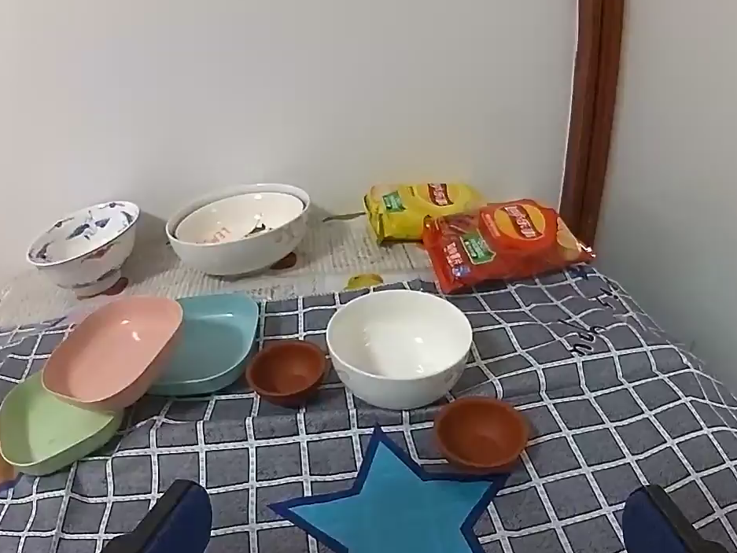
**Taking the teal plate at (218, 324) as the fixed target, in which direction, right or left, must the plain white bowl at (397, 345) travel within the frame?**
Left.

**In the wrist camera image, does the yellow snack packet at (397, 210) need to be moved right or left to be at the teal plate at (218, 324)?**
Left.

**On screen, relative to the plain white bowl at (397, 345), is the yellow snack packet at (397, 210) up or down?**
Up.

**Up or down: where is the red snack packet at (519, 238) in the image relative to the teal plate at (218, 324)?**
Up.

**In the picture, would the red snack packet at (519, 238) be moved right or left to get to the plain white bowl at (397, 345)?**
Left.

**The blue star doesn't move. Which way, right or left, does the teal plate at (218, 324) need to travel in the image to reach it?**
Right.

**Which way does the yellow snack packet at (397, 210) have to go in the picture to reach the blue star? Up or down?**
Down.

